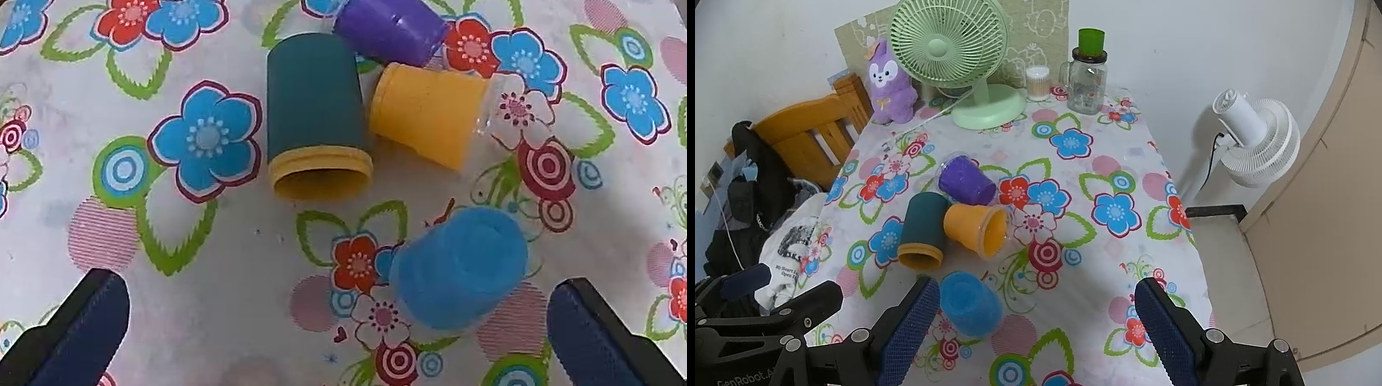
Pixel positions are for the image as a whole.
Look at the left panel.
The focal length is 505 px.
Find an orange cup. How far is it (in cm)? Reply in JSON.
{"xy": [424, 113], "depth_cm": 32.5}
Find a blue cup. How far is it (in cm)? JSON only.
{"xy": [458, 268], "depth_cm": 25.1}
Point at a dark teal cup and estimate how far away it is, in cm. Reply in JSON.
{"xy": [315, 113], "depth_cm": 31.8}
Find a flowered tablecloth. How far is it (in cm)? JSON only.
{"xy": [249, 377], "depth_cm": 28.8}
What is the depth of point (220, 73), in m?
0.394
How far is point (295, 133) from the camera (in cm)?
31.2
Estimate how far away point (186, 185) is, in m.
0.347
